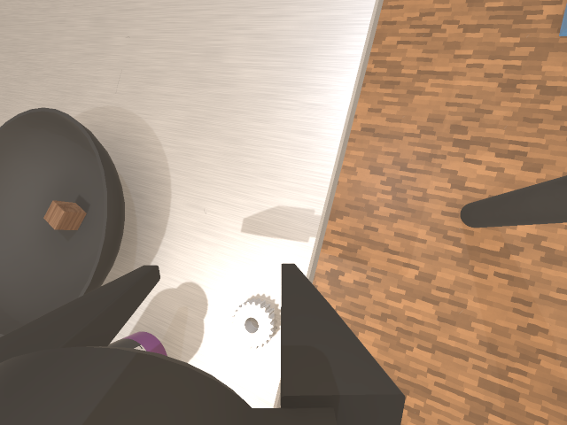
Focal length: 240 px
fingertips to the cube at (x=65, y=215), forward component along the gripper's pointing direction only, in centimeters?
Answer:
9.4 centimeters
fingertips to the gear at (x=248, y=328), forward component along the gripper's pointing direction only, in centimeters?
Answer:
2.6 centimeters
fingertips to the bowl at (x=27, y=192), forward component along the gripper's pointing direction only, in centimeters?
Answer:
12.9 centimeters
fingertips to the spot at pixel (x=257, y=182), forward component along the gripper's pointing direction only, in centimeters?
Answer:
7.2 centimeters
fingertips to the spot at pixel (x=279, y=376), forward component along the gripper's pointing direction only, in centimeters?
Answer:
1.5 centimeters
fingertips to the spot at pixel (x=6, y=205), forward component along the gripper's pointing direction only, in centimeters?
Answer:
12.1 centimeters
